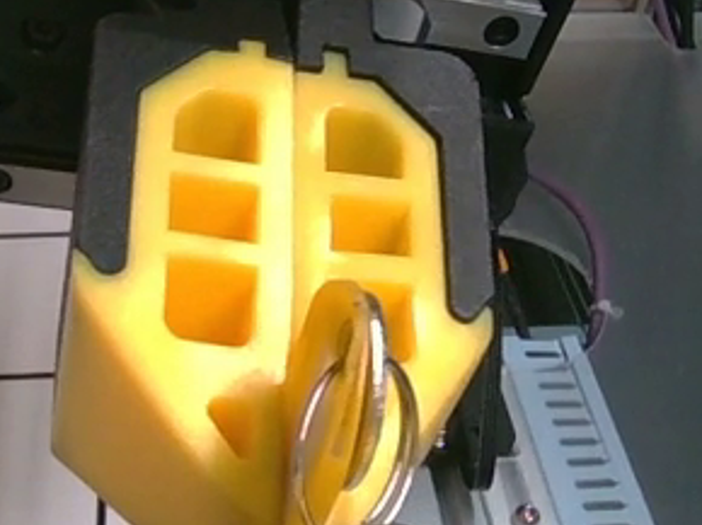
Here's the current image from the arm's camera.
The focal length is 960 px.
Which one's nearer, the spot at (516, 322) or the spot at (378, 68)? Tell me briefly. Closer: the spot at (378, 68)
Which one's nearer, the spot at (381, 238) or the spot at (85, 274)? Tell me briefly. Closer: the spot at (85, 274)
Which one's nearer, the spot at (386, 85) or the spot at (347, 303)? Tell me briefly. Closer: the spot at (347, 303)
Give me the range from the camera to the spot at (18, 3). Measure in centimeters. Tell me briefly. Roughly 13.5 centimetres from the viewpoint.
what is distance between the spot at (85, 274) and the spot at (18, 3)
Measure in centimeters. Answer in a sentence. My estimate is 5.4 centimetres.
